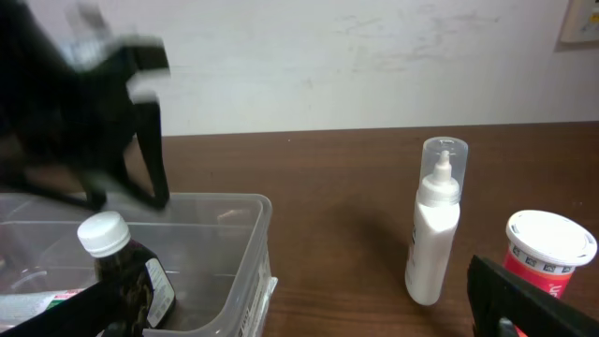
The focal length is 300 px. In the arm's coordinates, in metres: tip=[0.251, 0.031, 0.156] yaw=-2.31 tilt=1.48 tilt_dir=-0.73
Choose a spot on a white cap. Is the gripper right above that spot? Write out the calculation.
White cap: pixel (104, 233)
Going straight down, the gripper lands: below the picture
Gap right in the picture ≈ -0.135 m
Gap up in the picture ≈ 0.087 m
Picture right, in the arm's axes = (cos(yaw), sin(yaw)) = (cos(-2.31), sin(-2.31)) = (-0.674, -0.739)
Picture up, in the arm's axes = (-sin(yaw), cos(yaw)) = (0.739, -0.674)
Move = gap right × picture right + gap up × picture up = -0.135 × (-0.674, -0.739) + 0.087 × (0.739, -0.674) = (0.155, 0.041) m
Goal = tip + move = (0.251, 0.031) + (0.155, 0.041) = (0.406, 0.072) m
Length of the move = √(0.155² + 0.041²) = 0.160 m
Lined up (within 0.02 m)? 0.160 ≥ 0.02, so no
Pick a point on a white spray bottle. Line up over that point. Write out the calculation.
White spray bottle: pixel (432, 235)
Going straight down, the gripper lands: below the picture
Gap right in the picture ≈ 0.093 m
Gap up in the picture ≈ 0.105 m
Picture right, in the arm's axes = (cos(yaw), sin(yaw)) = (cos(-2.31), sin(-2.31)) = (-0.674, -0.739)
Picture up, in the arm's axes = (-sin(yaw), cos(yaw)) = (0.739, -0.674)
Move = gap right × picture right + gap up × picture up = 0.093 × (-0.674, -0.739) + 0.105 × (0.739, -0.674) = (0.015, -0.139) m
Goal = tip + move = (0.251, 0.031) + (0.015, -0.139) = (0.266, -0.108) m
Length of the move = √(0.015² + (-0.139)²) = 0.140 m
Lined up to begin with (within 0.02 m)? 0.140 ≥ 0.02, so no
